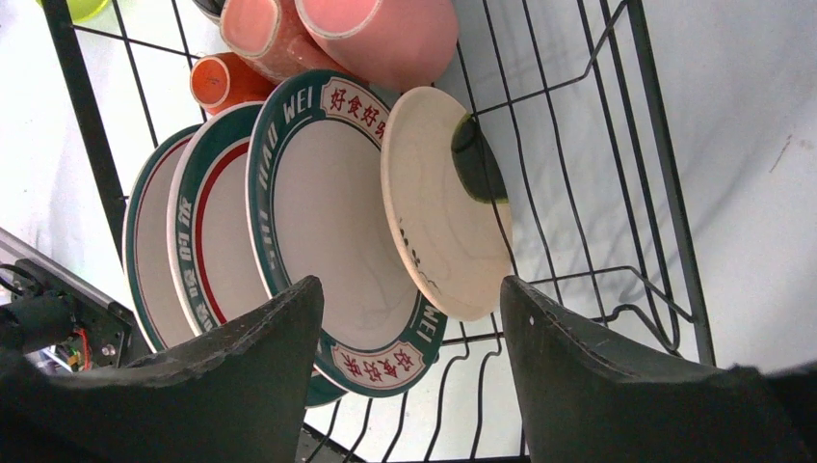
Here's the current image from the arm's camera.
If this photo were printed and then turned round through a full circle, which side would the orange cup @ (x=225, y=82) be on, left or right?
Left.
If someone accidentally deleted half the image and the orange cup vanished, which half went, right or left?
Left.
